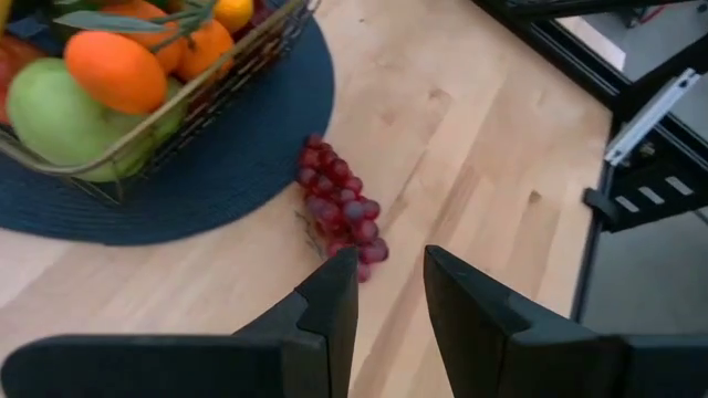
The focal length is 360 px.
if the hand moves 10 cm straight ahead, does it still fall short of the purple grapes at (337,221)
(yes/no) yes
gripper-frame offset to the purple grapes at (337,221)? 2.6 cm left, 5.6 cm down, 16.6 cm forward
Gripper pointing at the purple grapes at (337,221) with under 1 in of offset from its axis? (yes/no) no
